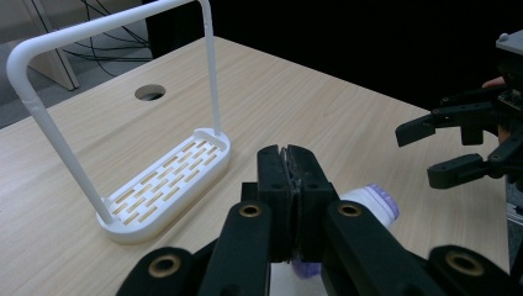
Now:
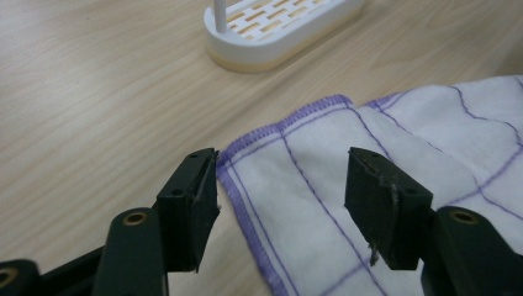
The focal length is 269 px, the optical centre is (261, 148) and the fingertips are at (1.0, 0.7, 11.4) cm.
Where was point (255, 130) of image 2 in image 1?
out of view
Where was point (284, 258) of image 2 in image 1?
out of view
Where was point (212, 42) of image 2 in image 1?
[104, 229]
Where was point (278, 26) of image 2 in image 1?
[160, 198]
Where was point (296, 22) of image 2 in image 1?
[175, 194]
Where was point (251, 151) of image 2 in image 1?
out of view
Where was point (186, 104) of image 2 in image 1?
[82, 286]
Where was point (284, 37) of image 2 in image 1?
[164, 211]
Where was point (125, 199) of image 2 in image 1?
out of view
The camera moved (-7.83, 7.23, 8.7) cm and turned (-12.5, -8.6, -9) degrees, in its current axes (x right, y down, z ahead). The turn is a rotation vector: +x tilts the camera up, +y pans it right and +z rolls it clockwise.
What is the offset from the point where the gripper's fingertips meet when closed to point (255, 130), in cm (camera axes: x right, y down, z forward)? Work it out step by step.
Same point in image 1: out of view, so can't triangulate
Depth by eye: about 17.2 cm
Right of the camera = (x - centre x) * depth / focal length = (255 - 261) * 17.2 / 269 = -0.4 cm
Down from the camera = (y - centre y) * depth / focal length = (130 - 148) * 17.2 / 269 = -1.2 cm
Offset = (right, down, depth) - fingertips = (-0.4, -1.2, 17.2) - (1.0, 0.7, 11.4) = (-1.4, -1.9, 5.8) cm
Would closing now pinch that exact spot? no
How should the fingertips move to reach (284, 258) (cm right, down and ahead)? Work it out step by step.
Same point in image 1: out of view, so can't triangulate
Depth by eye: about 13.1 cm
Right of the camera = (x - centre x) * depth / focal length = (284 - 261) * 13.1 / 269 = 1.1 cm
Down from the camera = (y - centre y) * depth / focal length = (258 - 148) * 13.1 / 269 = 5.4 cm
Offset = (right, down, depth) - fingertips = (1.1, 5.4, 13.1) - (1.0, 0.7, 11.4) = (0.1, 4.7, 1.7) cm
Would closing now pinch that exact spot? no
